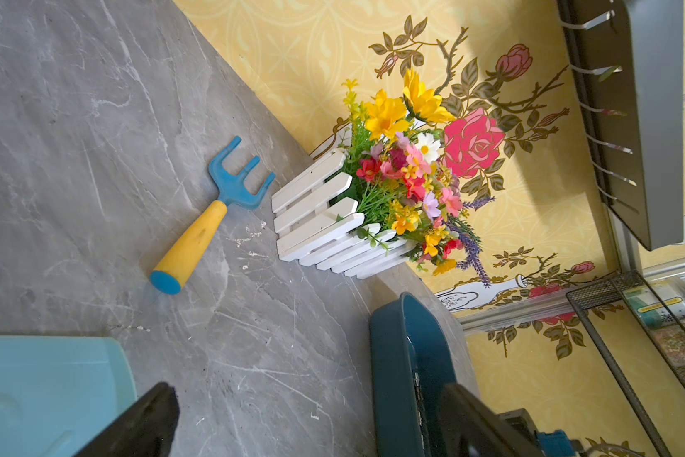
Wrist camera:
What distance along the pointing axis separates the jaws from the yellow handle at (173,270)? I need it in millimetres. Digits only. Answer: 119
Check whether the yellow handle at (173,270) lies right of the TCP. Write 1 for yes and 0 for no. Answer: 0
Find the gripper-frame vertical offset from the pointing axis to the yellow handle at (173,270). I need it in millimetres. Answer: 27 down
